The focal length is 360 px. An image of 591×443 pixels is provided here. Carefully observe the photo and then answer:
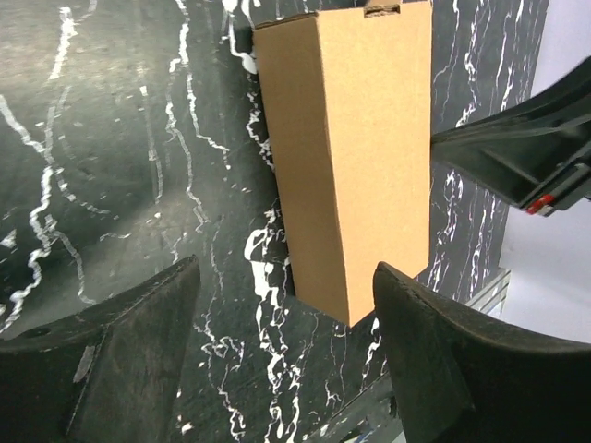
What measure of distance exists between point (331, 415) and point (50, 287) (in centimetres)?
28.8

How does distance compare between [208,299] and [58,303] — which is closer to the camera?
[58,303]

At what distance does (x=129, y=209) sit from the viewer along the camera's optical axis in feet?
0.56

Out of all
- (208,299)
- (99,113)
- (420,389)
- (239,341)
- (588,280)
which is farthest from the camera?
(588,280)

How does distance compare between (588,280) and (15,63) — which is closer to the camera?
(15,63)

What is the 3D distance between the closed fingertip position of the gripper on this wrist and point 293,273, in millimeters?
111

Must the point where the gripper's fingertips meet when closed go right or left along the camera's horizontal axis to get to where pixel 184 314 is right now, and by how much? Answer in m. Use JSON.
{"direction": "left", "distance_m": 0.035}

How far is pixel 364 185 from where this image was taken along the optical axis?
0.21m

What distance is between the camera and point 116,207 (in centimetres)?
16.7

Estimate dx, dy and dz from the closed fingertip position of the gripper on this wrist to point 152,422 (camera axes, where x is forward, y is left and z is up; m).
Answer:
(-0.049, 0.036, -0.037)

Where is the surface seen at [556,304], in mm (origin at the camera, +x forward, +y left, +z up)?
(634, -475, -142)

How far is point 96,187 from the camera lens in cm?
15.9

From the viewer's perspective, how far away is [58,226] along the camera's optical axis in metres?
0.15

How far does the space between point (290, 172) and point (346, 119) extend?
0.154 feet

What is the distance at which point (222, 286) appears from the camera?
220 mm

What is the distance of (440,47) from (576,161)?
15.9 cm

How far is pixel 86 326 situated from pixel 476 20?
17.32 inches

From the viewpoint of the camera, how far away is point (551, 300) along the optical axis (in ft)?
2.10

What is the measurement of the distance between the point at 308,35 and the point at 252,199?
0.10 m

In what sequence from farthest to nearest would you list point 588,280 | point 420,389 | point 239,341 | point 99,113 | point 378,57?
point 588,280
point 239,341
point 378,57
point 99,113
point 420,389

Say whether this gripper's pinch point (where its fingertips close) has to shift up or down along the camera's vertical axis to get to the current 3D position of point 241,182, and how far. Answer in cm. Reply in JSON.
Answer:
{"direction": "up", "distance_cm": 4.3}

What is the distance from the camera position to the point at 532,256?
0.64m

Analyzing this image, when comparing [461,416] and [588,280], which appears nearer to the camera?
[461,416]

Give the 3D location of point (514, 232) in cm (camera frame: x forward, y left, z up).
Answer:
(64.4, -40.6, -1.5)

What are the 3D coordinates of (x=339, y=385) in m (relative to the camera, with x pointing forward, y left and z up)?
(0.346, -0.048, -0.155)

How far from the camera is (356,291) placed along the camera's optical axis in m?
0.23

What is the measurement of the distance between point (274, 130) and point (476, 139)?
0.506ft
